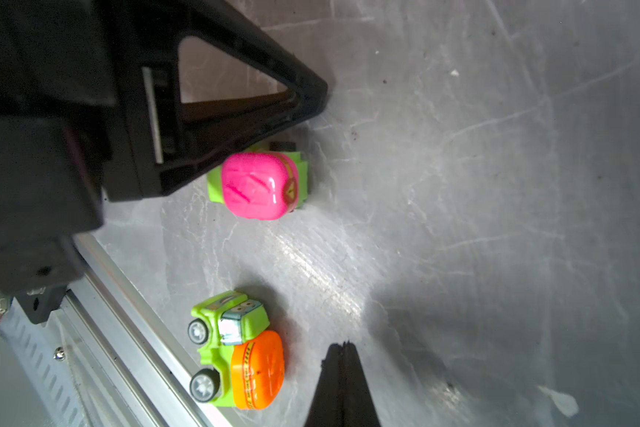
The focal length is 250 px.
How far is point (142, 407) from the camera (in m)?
0.17
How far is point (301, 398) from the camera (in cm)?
13.0
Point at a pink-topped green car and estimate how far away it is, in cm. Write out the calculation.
Pixel: (260, 185)
Edge pixels: (257, 149), (257, 219)
Span in the image = 219 - 149 = 70 px
Physical span ≈ 2.8 cm
Depth = focal length × physical span / span in the image = 250 × 2.8 / 70 = 10.0 cm
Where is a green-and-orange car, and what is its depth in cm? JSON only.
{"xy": [242, 353], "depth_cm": 11.3}
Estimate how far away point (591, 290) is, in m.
0.09
